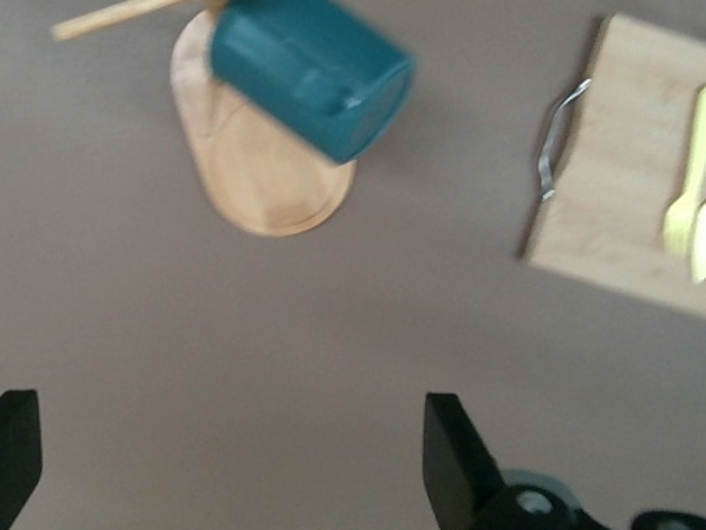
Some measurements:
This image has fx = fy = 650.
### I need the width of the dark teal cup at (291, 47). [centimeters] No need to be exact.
About 7 centimeters.

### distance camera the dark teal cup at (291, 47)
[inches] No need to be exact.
About 13 inches.

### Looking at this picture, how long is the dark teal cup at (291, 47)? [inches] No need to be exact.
About 4 inches.

